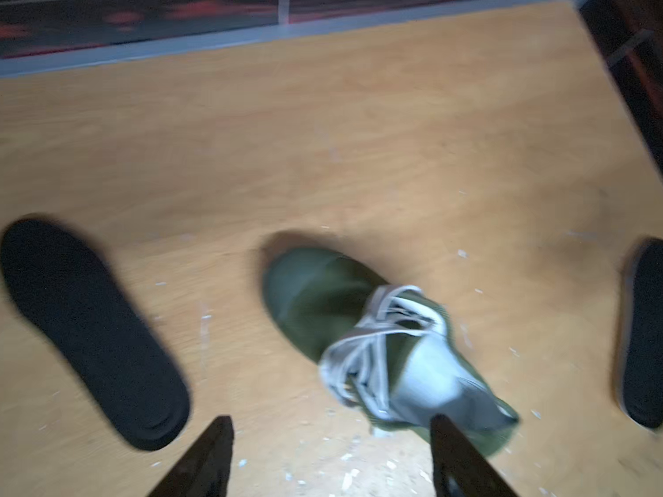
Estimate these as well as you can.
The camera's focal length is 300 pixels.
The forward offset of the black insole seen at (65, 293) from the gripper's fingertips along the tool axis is 16.5 cm.
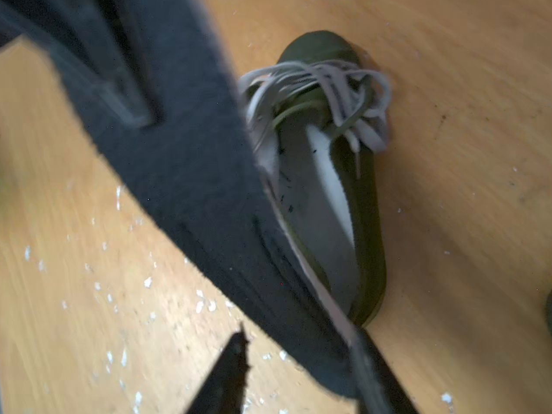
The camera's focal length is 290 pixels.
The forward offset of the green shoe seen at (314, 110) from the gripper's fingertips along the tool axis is 15.8 cm.
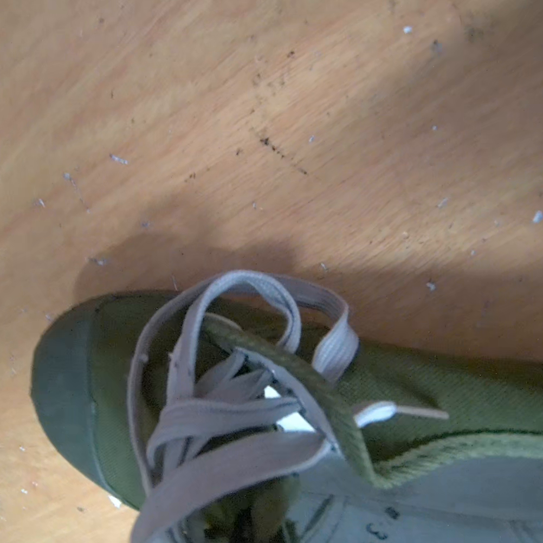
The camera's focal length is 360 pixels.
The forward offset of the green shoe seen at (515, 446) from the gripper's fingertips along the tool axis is 2.4 cm.
